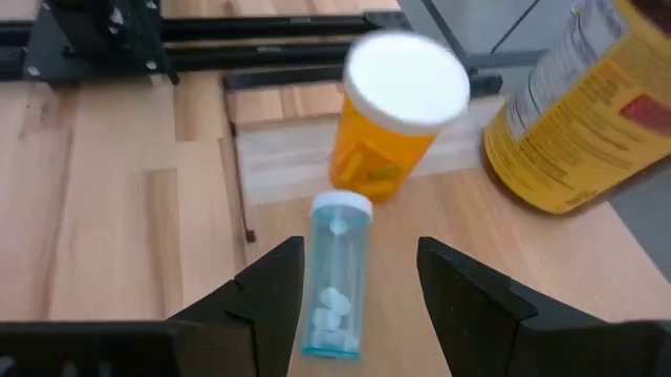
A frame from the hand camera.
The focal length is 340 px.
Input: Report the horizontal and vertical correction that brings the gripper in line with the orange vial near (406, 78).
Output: 1.4 cm to the right, 5.1 cm up
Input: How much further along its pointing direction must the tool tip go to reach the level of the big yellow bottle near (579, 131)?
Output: roughly 3.8 cm
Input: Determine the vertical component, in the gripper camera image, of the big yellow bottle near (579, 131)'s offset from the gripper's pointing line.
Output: 3.1 cm up
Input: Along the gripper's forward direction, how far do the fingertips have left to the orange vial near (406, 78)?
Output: roughly 2.8 cm
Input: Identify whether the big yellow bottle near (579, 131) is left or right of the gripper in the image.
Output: right
